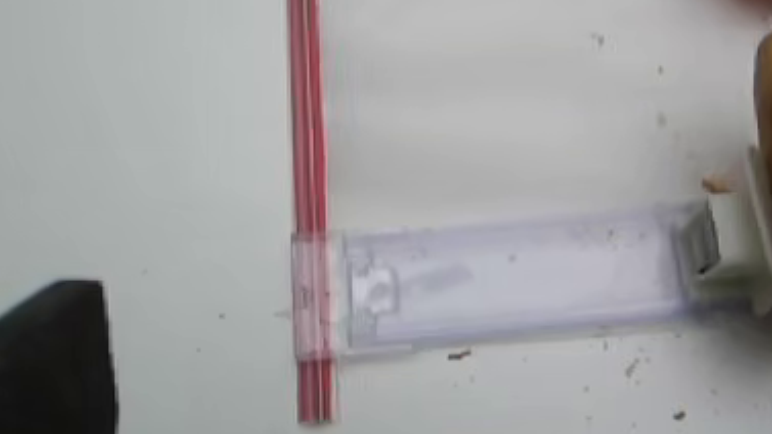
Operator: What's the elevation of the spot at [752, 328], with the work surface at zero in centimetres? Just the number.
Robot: 0.0
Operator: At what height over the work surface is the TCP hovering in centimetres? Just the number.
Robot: 19.1
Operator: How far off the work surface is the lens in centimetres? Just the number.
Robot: 31.4
